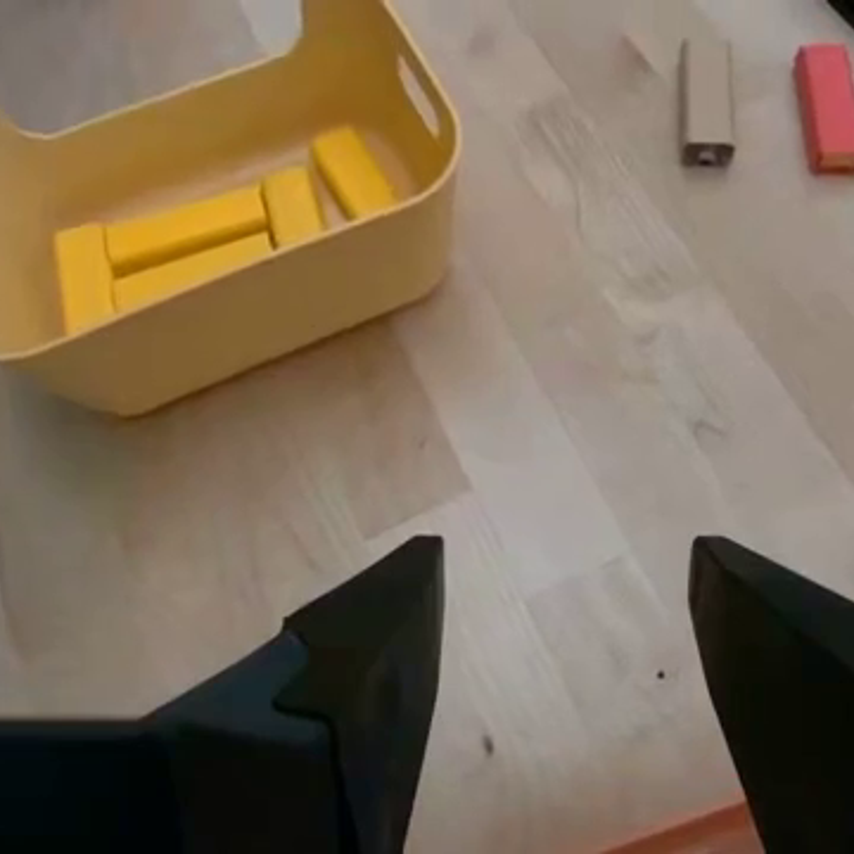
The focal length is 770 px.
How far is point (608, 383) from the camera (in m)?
0.329
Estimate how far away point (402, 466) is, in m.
0.317
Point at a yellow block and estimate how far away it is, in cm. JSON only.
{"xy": [157, 238], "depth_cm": 35.3}
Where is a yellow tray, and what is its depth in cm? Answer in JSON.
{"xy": [15, 186], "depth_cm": 33.8}
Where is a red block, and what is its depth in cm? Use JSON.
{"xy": [821, 62], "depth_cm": 38.5}
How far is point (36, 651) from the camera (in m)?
0.292
